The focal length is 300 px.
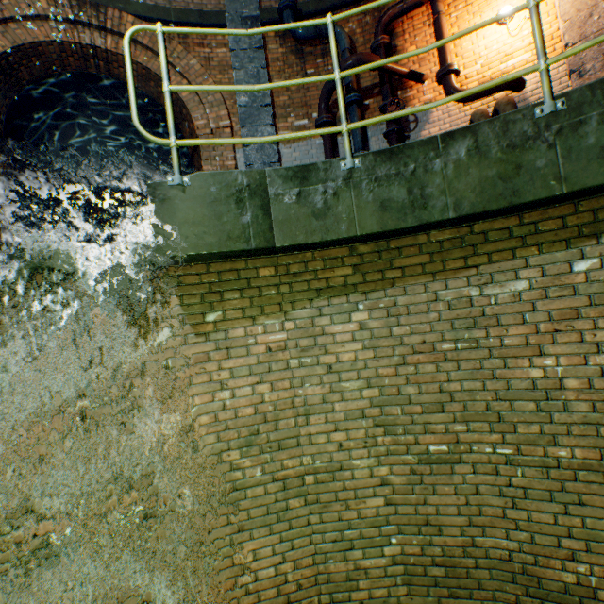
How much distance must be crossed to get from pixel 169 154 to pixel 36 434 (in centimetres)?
975

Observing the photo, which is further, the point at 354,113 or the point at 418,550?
the point at 354,113

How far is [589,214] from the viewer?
2305 mm

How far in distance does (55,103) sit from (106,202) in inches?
255

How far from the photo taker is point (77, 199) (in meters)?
11.4

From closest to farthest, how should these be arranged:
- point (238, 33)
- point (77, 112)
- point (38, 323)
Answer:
1. point (38, 323)
2. point (238, 33)
3. point (77, 112)

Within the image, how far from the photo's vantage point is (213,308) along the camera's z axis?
9.20 ft

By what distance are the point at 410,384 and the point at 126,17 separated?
25.8 feet

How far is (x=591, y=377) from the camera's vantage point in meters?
2.34

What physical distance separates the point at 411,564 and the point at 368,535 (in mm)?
465

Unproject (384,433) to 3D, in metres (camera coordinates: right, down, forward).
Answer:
(0.78, 1.24, 2.85)

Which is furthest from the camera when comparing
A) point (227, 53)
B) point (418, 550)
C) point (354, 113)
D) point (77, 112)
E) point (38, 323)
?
point (77, 112)

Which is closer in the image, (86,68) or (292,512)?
(292,512)

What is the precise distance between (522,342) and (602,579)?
6.24 feet

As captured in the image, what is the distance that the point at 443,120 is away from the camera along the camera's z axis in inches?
218

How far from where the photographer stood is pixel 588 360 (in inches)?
92.4

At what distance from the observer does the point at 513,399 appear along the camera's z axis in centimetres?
256

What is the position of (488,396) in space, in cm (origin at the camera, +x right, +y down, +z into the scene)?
(162, 83, 263)

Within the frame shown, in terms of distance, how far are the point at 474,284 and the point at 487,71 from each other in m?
4.89

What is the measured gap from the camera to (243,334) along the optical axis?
284cm

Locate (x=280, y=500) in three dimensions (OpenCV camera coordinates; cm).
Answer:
(-20, 185, 281)

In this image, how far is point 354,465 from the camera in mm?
2848
